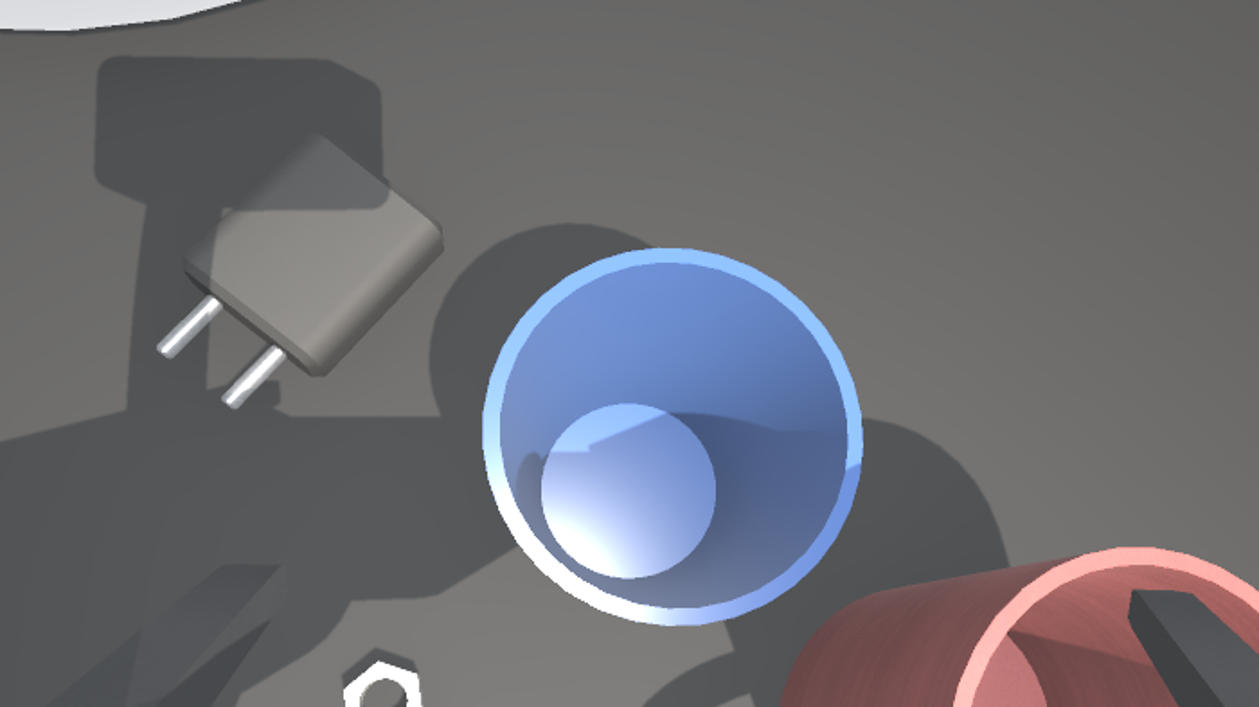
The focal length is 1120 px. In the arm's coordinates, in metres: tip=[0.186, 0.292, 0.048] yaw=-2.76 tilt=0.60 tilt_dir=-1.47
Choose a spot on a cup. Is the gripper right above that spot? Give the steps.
Cup: at (673, 436)
Going straight down, the gripper lands at: (650, 610)
Gap right in the picture ~ 0.015 m
Gap up in the picture ~ 0.047 m
Picture right, in the arm's axes = (cos(yaw), sin(yaw)) = (cos(-2.76), sin(-2.76)) = (-0.928, -0.372)
Picture up, in the arm's axes = (-sin(yaw), cos(yaw)) = (0.372, -0.928)
Move = gap right * picture right + gap up * picture up = 0.015 * (-0.928, -0.372) + 0.047 * (0.372, -0.928) = (0.004, -0.049) m
Target = tip + move = (0.186, 0.292) + (0.004, -0.049) = (0.190, 0.243) m
Distance to move = sqrt(0.004**2 + (-0.049)**2) = 0.049 m
Lined up (within 0.02 m)? 0.049 >= 0.02, so no
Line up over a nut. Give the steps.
Nut: at (357, 702)
Going straight down, the gripper lands at: (650, 610)
Gap right in the picture ~ -0.055 m
Gap up in the picture ~ -0.020 m
Picture right, in the arm's axes = (cos(yaw), sin(yaw)) = (cos(-2.76), sin(-2.76)) = (-0.928, -0.372)
Picture up, in the arm's axes = (-sin(yaw), cos(yaw)) = (0.372, -0.928)
Move = gap right * picture right + gap up * picture up = -0.055 * (-0.928, -0.372) + (-0.020) * (0.372, -0.928) = (0.044, 0.039) m
Target = tip + move = (0.186, 0.292) + (0.044, 0.039) = (0.230, 0.331) m
Distance to move = sqrt(0.044**2 + 0.039**2) = 0.059 m
Lined up already (within 0.02 m)? 0.059 >= 0.02, so no
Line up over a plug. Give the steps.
Plug: at (308, 261)
Going straight down, the gripper lands at: (650, 610)
Gap right in the picture ~ -0.077 m
Gap up in the picture ~ 0.079 m
Picture right, in the arm's axes = (cos(yaw), sin(yaw)) = (cos(-2.76), sin(-2.76)) = (-0.928, -0.372)
Picture up, in the arm's axes = (-sin(yaw), cos(yaw)) = (0.372, -0.928)
Move = gap right * picture right + gap up * picture up = -0.077 * (-0.928, -0.372) + 0.079 * (0.372, -0.928) = (0.101, -0.045) m
Target = tip + move = (0.186, 0.292) + (0.101, -0.045) = (0.287, 0.247) m
Distance to move = sqrt(0.101**2 + (-0.045)**2) = 0.111 m
Lined up already (within 0.02 m)? 0.111 >= 0.02, so no
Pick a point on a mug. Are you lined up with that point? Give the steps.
Mug: at (1033, 697)
Going straight down, the gripper lands at: (650, 610)
Gap right in the picture ~ 0.112 m
Gap up in the picture ~ -0.015 m
Picture right, in the arm's axes = (cos(yaw), sin(yaw)) = (cos(-2.76), sin(-2.76)) = (-0.928, -0.372)
Picture up, in the arm's axes = (-sin(yaw), cos(yaw)) = (0.372, -0.928)
Move = gap right * picture right + gap up * picture up = 0.112 * (-0.928, -0.372) + (-0.015) * (0.372, -0.928) = (-0.110, -0.028) m
Target = tip + move = (0.186, 0.292) + (-0.110, -0.028) = (0.076, 0.264) m
Distance to move = sqrt((-0.110)**2 + (-0.028)**2) = 0.114 m
Lined up (within 0.02 m)? 0.114 >= 0.02, so no
